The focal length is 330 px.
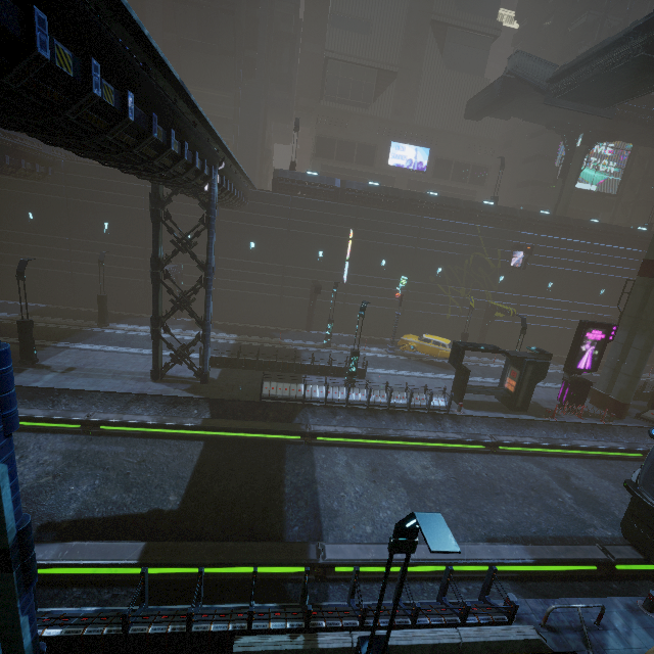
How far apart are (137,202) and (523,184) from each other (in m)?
45.9

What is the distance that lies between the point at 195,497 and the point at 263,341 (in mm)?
15415

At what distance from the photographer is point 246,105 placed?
39.0 meters

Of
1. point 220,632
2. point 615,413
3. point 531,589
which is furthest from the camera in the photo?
point 615,413

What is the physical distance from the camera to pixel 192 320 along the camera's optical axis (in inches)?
1176

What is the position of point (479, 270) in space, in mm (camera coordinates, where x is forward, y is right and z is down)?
(32312, 15096, -5604)

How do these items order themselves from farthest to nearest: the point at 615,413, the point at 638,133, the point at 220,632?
the point at 638,133 > the point at 615,413 > the point at 220,632

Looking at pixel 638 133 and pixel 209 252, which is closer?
pixel 209 252

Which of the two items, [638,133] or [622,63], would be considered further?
[638,133]

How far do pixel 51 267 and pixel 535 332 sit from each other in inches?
1834

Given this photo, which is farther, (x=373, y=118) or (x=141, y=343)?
(x=373, y=118)

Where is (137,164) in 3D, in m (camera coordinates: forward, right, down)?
(9.63, -5.58, -4.80)

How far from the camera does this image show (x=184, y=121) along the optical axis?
33.1ft

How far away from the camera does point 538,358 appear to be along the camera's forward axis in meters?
19.9

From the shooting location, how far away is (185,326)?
91.5 ft

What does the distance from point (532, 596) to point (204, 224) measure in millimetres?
19033

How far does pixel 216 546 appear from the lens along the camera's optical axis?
9633mm

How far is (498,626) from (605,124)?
43270 mm

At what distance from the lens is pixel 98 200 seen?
2684 cm

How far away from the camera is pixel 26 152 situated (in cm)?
2272

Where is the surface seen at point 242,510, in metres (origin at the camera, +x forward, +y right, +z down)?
(11.86, -3.06, 6.65)

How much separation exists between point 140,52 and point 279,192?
873 inches

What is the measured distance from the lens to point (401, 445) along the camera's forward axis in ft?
55.2
